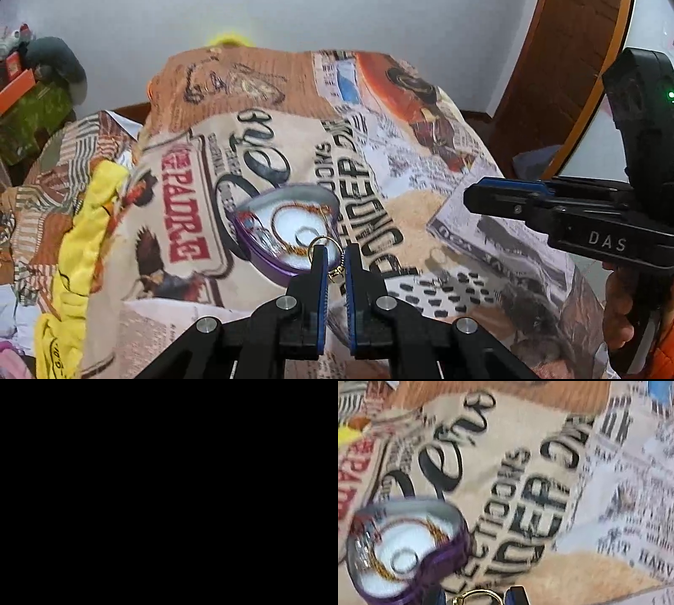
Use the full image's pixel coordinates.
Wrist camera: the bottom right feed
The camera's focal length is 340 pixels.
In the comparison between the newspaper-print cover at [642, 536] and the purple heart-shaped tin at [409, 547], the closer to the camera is the newspaper-print cover.
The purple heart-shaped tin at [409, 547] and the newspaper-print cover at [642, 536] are 7.1 in apart.
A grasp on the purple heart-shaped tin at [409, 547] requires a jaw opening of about 4.0 in.
